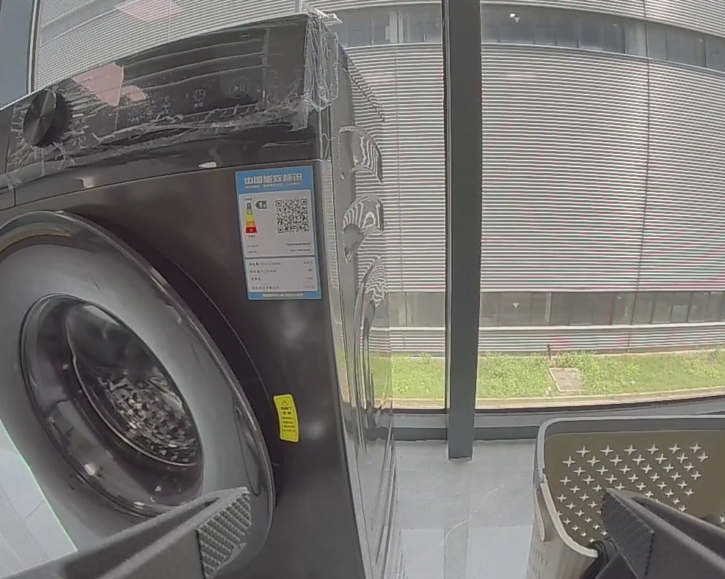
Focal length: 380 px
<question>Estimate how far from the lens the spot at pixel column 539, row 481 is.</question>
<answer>40.4 cm</answer>
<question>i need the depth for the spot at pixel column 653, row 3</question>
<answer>66.1 cm</answer>
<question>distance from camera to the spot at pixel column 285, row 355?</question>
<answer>34.3 cm</answer>
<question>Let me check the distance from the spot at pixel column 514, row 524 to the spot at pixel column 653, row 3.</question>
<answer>132.5 cm</answer>
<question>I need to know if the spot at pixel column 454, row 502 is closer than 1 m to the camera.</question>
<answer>Yep</answer>
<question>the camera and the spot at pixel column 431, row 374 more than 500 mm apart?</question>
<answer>Yep</answer>
